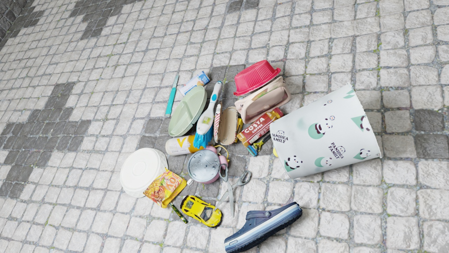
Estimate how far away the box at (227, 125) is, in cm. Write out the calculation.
Edges: (221, 101), (216, 143)
Real size across the line of sight ≈ 14.8 cm
Size in pixels = sqrt((221 - 216)^2 + (143 - 101)^2) = 42 px
Focal length ≈ 320 px
Distance from the camera = focal length * real size / size in pixels = 320 * 14.8 / 42 = 112.8 cm
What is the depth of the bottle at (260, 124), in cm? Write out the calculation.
Edges: (241, 141), (281, 110)
Real size across the line of sight ≈ 17.6 cm
Size in pixels = sqrt((281 - 241)^2 + (141 - 110)^2) = 51 px
Distance from the camera = focal length * real size / size in pixels = 320 * 17.6 / 51 = 110.4 cm
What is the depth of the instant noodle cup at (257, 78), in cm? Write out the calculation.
Edges: (233, 94), (280, 68)
Real size across the line of sight ≈ 19.5 cm
Size in pixels = sqrt((280 - 233)^2 + (94 - 68)^2) = 54 px
Distance from the camera = focal length * real size / size in pixels = 320 * 19.5 / 54 = 115.6 cm
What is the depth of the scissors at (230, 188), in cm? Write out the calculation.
Edges: (245, 170), (233, 216)
Real size across the line of sight ≈ 15.4 cm
Size in pixels = sqrt((245 - 233)^2 + (216 - 170)^2) = 48 px
Distance from the camera = focal length * real size / size in pixels = 320 * 15.4 / 48 = 102.7 cm
